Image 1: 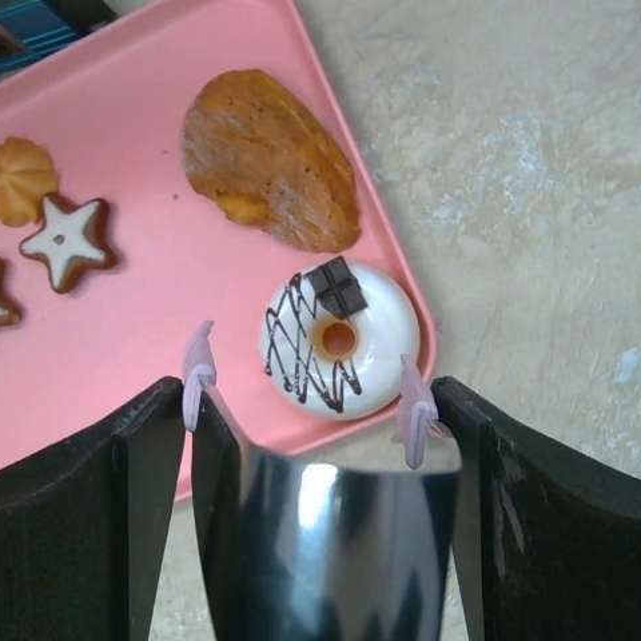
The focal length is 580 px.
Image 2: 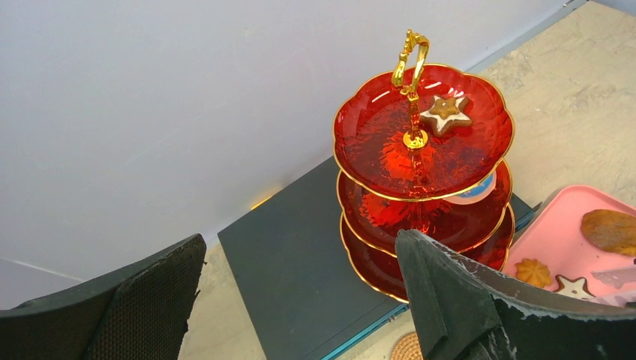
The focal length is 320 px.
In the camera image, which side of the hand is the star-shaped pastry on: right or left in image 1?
left
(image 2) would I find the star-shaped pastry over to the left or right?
right
